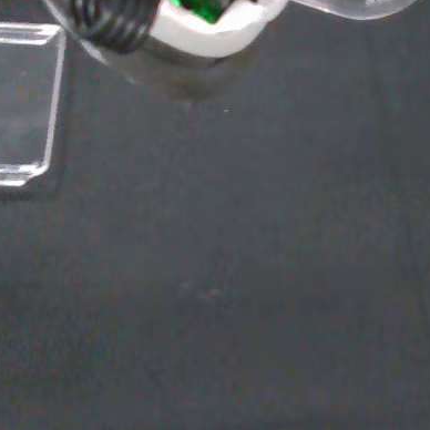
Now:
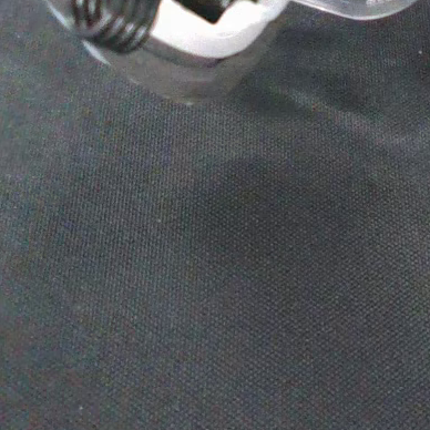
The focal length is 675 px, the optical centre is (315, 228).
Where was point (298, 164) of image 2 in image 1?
[317, 163]
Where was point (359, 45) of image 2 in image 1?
[338, 115]
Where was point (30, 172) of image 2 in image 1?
[212, 167]
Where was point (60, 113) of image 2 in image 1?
[219, 144]
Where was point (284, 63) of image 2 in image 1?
[307, 123]
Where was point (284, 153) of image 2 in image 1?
[311, 159]
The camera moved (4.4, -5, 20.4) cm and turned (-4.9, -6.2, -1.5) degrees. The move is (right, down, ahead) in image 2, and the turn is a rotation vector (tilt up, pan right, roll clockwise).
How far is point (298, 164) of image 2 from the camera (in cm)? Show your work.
In image 1: (317, 163)
Lens distortion: small
Corrected for the turn = (317, 163) rotated by (4.9, 6.2, 1.5) degrees = (393, 104)
Disparity in x = 393 - 298 = 95 px
Pixels from centre = 393 - 315 = 78 px
Depth = (focal length × move right - pixels from centre × move ahead) / disparity = (675 × 4.4 - 78 × 20.4) / 95 = (2970 - 1591.2) / 95 = 1378.8 / 95 = 14.5 cm
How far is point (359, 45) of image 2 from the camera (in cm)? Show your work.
In image 1: (338, 115)
Lens distortion: small
Corrected for the turn = (338, 115) rotated by (4.9, 6.2, 1.5) degrees = (417, 55)
Disparity in x = 417 - 359 = 58 px
Pixels from centre = 417 - 315 = 102 px
Depth = (focal length × move right - pixels from centre × move ahead) / disparity = (675 × 4.4 - 102 × 20.4) / 58 = (2970 - 2080.8) / 58 = 889.2 / 58 = 15.3 cm
